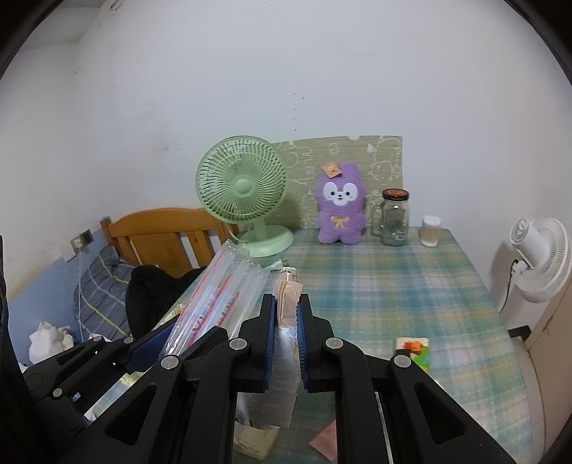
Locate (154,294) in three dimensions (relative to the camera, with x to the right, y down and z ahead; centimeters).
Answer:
(-52.7, 19.8, 77.2)

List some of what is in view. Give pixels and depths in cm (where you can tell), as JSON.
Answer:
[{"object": "green fan", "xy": [247, 193], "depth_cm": 47.5}, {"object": "pink paper", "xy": [325, 439]}, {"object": "small colourful card", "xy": [415, 348], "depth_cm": 24.9}, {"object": "plaid-covered table", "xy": [411, 293], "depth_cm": 37.8}, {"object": "small cotton-swab tub", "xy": [431, 230], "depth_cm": 47.9}, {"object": "white fan", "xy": [540, 257]}]

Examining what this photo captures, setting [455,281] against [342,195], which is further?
[342,195]

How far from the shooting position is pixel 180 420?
1.93 inches

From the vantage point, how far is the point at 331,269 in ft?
1.640

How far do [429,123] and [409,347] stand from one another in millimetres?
571

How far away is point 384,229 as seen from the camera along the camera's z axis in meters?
0.533

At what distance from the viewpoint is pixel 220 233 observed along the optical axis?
77.4 cm

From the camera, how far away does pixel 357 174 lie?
55.6cm

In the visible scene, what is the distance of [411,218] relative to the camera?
595mm

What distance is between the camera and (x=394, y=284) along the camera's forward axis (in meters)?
0.413

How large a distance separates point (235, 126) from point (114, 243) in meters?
1.048

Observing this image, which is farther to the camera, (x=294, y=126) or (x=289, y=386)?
(x=294, y=126)

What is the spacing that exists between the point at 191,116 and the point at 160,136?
168mm

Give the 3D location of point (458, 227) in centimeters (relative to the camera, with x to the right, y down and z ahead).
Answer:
(57.2, -6.1, 55.2)

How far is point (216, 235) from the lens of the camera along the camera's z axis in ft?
2.671

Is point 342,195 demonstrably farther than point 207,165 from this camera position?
Yes

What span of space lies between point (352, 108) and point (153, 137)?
72.2 cm
